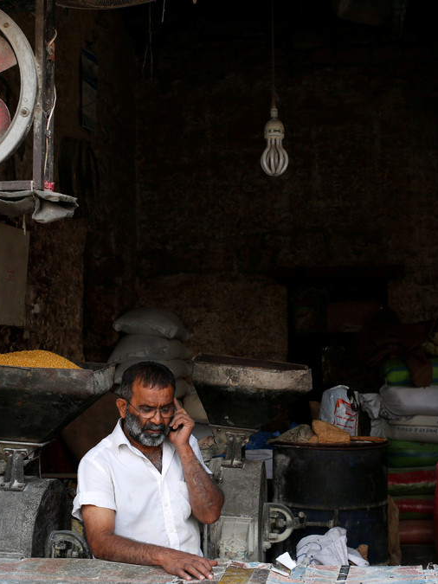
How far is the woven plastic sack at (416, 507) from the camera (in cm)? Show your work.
Endpoints: (392, 498), (434, 497)
Real size: about 32.3 cm
Apparent size = sqrt((434 - 392)^2 + (498 - 497)^2) = 42 px
Focal length: about 720 px
Depth = focal length * real size / apparent size = 720 * 32.3 / 42 = 553.7 cm
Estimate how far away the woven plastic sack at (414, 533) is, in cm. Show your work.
Endpoints: (398, 531), (434, 531)
Real size: about 27.2 cm
Apparent size = 434 - 398 = 36 px
Depth = focal length * real size / apparent size = 720 * 27.2 / 36 = 544.0 cm
